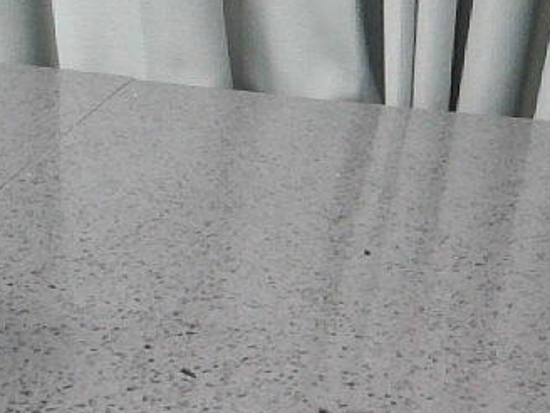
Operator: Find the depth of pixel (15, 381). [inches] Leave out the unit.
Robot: 10.5
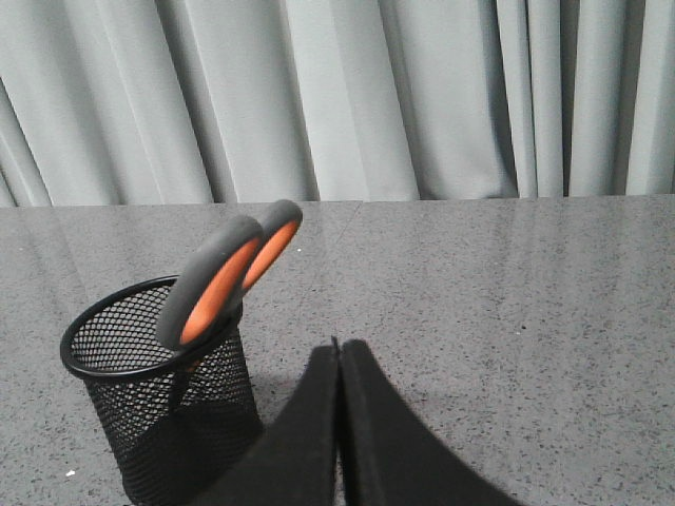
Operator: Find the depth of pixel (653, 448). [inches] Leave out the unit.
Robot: 10.6
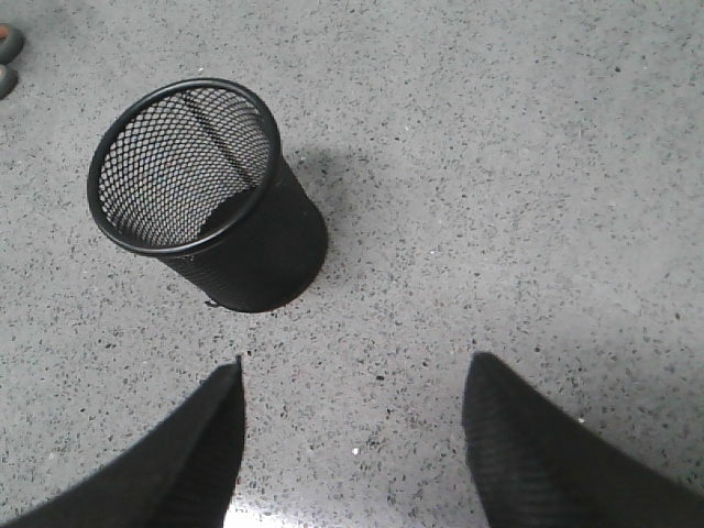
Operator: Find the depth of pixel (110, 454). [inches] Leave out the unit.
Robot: 11.4
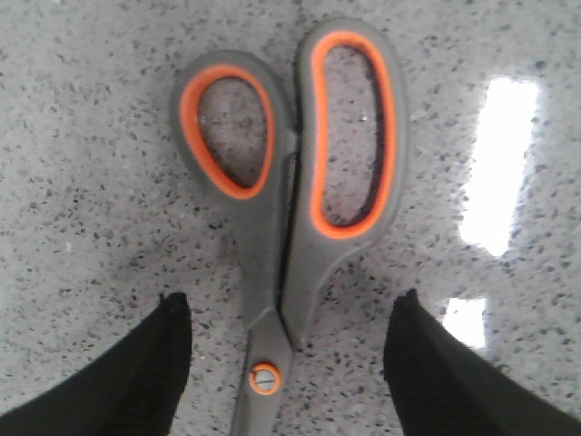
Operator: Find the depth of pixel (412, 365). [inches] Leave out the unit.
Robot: 3.8
